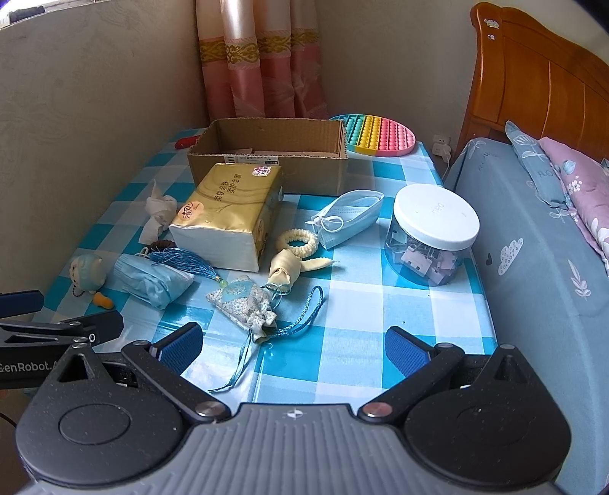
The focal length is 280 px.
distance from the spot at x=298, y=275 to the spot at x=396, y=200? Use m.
0.133 meters
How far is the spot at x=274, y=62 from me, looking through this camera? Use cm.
59.5 centimeters
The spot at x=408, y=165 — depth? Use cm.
46.9 centimeters
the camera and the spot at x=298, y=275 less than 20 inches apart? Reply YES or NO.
YES
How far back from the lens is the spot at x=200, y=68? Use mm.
611 millimeters
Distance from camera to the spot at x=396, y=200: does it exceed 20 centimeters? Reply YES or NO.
YES
